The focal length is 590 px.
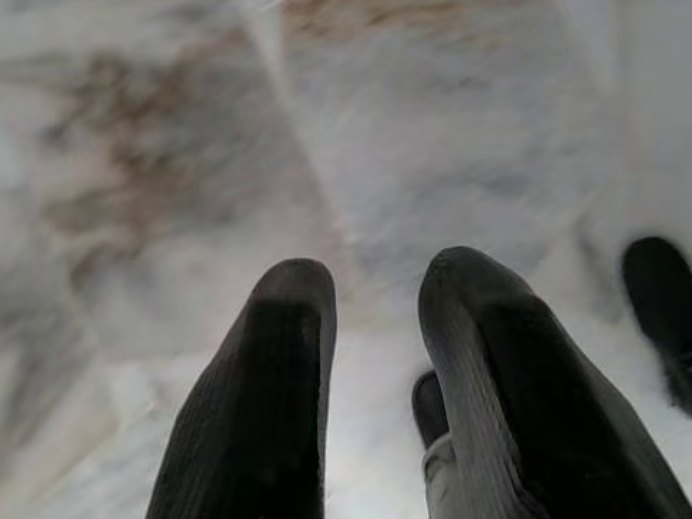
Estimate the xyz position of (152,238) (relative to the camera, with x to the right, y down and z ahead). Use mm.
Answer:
(-225, -24, 680)

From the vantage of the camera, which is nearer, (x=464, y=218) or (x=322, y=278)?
(x=322, y=278)

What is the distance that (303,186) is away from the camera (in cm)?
66.6

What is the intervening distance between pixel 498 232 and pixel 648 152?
0.18 meters

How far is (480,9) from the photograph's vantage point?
651mm

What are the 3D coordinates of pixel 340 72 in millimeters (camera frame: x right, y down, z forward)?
(-5, -213, 663)

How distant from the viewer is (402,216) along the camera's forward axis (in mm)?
659

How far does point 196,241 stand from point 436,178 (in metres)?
0.28

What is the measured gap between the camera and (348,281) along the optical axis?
2.179ft

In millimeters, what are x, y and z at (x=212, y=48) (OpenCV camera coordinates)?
(-156, -247, 677)

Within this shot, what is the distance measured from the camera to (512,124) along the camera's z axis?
648 mm

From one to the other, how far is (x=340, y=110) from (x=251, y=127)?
0.343 feet

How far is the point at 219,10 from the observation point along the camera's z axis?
67.8cm

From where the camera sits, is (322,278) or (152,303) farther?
(152,303)

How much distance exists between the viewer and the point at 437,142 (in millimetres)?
655

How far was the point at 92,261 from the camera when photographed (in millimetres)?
692

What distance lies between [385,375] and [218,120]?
0.35m

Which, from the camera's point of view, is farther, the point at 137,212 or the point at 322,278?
the point at 137,212

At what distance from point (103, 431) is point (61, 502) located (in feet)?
0.33

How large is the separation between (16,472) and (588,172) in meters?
0.75

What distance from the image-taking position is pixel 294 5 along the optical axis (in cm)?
66.7
